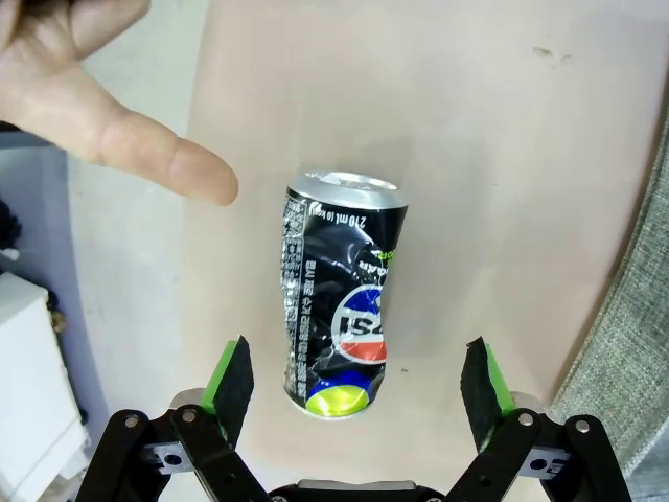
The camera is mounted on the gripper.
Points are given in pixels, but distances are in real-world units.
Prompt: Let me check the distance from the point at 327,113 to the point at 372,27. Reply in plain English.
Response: The point at 327,113 and the point at 372,27 sit about 4.8 cm from each other.

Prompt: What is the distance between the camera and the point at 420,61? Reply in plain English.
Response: Seen from the camera, the point at 420,61 lies at a depth of 15.8 cm.

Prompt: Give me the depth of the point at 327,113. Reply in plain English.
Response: The distance from the camera to the point at 327,113 is 17.4 cm.

